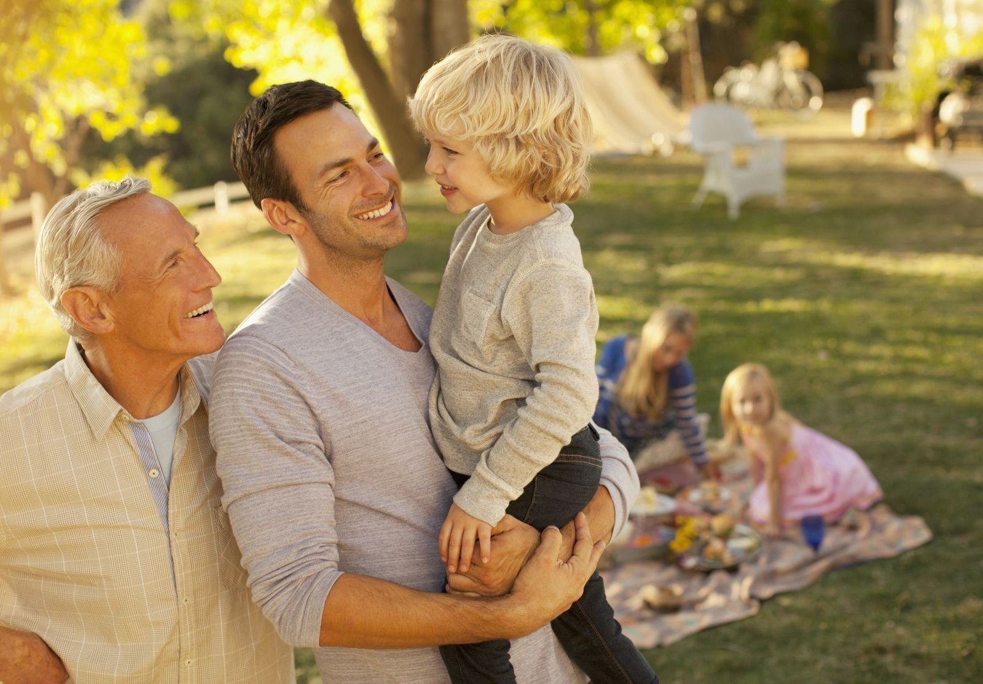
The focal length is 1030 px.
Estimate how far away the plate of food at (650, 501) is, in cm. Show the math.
Edges: (632, 506), (677, 506)
True size ≈ 22.3 cm
Size in the image = 677 - 632 = 45 px
Distance = focal length · true size / size in the image = 1030 · 22.3 / 45 = 510.4 cm
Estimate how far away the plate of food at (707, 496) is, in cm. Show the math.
Edges: (687, 496), (733, 496)
True size ≈ 24.0 cm
Size in the image = 733 - 687 = 46 px
Distance = focal length · true size / size in the image = 1030 · 24.0 / 46 = 537.4 cm
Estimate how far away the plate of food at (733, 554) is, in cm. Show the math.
Edges: (686, 565), (759, 534)
True size ≈ 37.1 cm
Size in the image = √((759 - 686)² + (565 - 534)²) = 79 px
Distance = focal length · true size / size in the image = 1030 · 37.1 / 79 = 483.7 cm
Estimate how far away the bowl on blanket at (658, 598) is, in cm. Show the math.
Edges: (640, 598), (683, 599)
True size ≈ 18.6 cm
Size in the image = √((683 - 640)² + (599 - 598)²) = 43 px
Distance = focal length · true size / size in the image = 1030 · 18.6 / 43 = 445.5 cm
